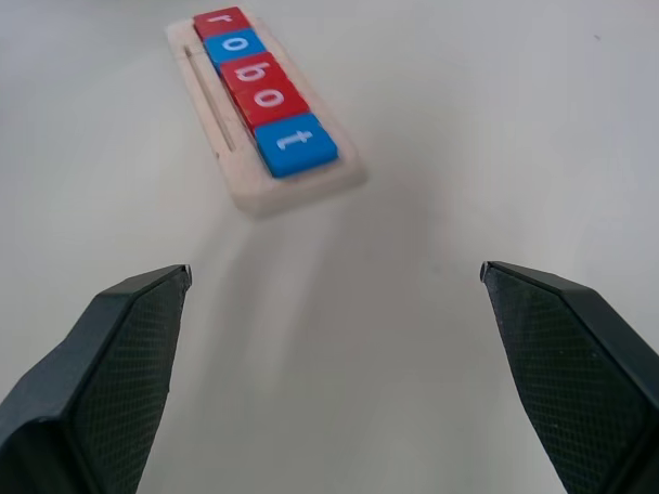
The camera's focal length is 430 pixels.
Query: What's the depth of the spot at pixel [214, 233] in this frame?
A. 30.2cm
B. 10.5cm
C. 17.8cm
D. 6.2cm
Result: C.
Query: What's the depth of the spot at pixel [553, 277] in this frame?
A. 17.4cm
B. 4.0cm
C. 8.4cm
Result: C.
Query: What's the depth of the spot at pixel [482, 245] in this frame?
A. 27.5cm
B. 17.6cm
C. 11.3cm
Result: B.
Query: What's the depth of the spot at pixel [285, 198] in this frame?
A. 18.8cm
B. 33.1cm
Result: A.
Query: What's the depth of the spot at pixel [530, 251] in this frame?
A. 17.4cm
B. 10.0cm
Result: A.
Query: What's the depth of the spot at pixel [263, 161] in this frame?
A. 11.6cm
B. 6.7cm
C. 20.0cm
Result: C.
